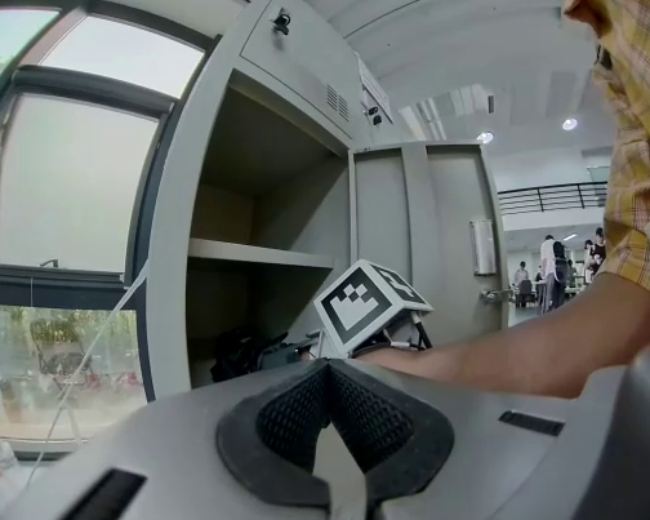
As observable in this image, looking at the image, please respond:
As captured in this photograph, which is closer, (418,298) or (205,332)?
(418,298)

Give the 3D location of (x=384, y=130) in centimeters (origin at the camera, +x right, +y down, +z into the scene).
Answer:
(18.4, -40.0, 53.0)

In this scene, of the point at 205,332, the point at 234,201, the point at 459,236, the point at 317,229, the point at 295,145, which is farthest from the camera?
the point at 234,201

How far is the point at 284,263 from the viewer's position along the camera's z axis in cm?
29.2

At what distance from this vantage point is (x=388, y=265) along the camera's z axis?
0.319m

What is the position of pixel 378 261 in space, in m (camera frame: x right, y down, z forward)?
(0.091, 0.002, 0.326)

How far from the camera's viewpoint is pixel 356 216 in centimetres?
34.9

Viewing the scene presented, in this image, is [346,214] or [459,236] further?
[346,214]

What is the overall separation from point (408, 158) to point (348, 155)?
0.366 feet

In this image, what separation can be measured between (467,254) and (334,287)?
0.811 feet

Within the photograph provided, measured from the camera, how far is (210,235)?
526mm

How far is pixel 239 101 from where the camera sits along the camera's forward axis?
0.734 feet

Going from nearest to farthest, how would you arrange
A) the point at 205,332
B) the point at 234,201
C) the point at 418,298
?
the point at 418,298 → the point at 205,332 → the point at 234,201

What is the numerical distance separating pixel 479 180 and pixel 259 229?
566 mm

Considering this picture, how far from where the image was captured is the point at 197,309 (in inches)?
19.02

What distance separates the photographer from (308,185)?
45.5 cm

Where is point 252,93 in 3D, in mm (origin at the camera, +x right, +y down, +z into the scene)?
(-100, -231, 215)

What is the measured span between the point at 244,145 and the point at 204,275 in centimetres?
37.1

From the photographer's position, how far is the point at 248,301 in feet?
1.961

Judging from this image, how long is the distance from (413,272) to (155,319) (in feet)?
1.076

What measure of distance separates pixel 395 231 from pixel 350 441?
30.0 centimetres

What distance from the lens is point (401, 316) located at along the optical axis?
0.161 meters
